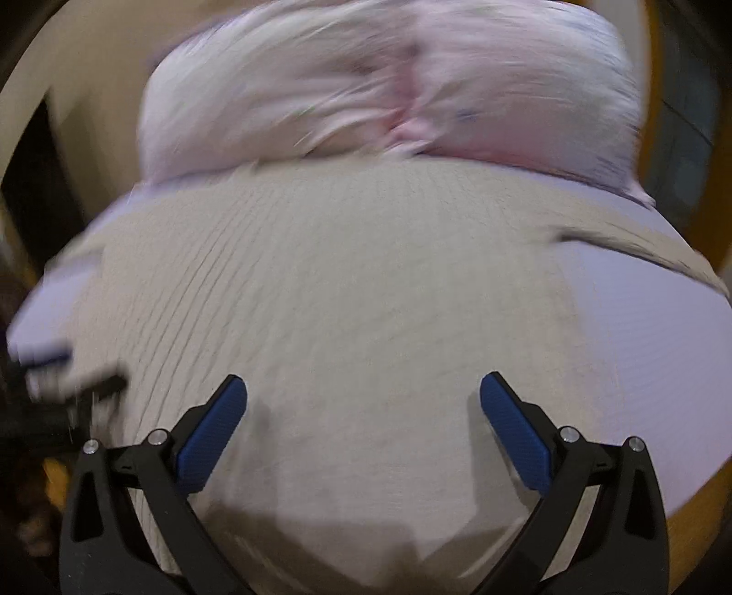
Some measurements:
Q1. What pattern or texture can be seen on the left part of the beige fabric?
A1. Ribbed, with thin lines

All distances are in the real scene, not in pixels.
Q2. How far are the spot at pixel [489, 500] and the spot at pixel [238, 463] from each other?
A2. 5.0 inches

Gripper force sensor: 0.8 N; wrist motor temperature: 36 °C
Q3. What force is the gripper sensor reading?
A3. The gripper force sensor reads 0.8 N.

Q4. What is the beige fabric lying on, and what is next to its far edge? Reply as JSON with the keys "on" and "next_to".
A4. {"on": "a pale lavender surface", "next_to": "pale pink and white pillows or cushions"}

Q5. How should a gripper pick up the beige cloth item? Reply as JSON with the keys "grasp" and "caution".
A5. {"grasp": "pinch a fold or edge of the fabric gently and lift slowly", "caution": "avoid pulling hard, as the fabric could stretch or snag"}

Q6. Which one is deeper in the image, the spot at pixel [461, 262] or the spot at pixel [238, 463]?
A6. the spot at pixel [461, 262]

Q7. At what distance from the camera does the point at [343, 298] appear?
A7. 7.5 inches

Q8. how far is the point at [343, 298] from the spot at pixel [461, 262] in real life
A8. 3.7 inches

